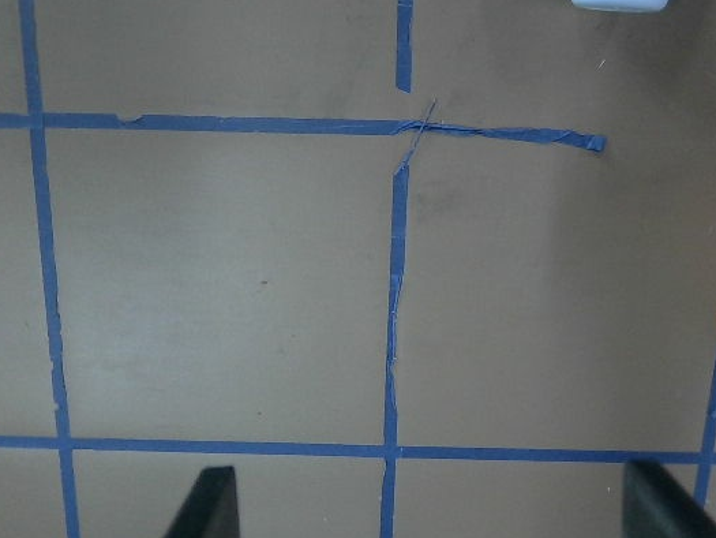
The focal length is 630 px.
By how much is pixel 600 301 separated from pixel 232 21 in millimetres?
310

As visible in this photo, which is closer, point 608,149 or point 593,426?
point 608,149

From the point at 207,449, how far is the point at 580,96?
14.30 inches

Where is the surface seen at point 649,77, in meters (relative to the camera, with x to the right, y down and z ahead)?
(0.189, -0.124, 0.400)

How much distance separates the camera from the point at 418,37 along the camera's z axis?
0.399 metres

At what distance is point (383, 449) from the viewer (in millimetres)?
474

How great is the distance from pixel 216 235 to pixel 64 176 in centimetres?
10.8

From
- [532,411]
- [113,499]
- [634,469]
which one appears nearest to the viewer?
[634,469]

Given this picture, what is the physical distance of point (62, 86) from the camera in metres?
0.416

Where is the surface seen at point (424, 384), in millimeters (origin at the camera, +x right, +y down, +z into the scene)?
(48, 83, 459)

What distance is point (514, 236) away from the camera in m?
0.429

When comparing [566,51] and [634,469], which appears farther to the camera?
[566,51]

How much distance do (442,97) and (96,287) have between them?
0.894 ft

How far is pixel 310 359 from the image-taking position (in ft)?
1.503

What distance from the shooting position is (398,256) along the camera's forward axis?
1.431 feet

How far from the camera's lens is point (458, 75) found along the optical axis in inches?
15.91

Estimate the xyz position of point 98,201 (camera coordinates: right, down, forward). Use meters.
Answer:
(-0.176, -0.046, 0.435)

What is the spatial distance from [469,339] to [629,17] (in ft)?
0.776

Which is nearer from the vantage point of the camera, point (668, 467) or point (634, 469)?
point (634, 469)

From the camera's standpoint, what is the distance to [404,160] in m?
0.419

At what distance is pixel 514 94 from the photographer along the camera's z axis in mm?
406

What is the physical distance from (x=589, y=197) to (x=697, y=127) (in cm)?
8.2

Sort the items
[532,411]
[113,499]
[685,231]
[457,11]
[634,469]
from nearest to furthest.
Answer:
[634,469] < [457,11] < [685,231] < [532,411] < [113,499]
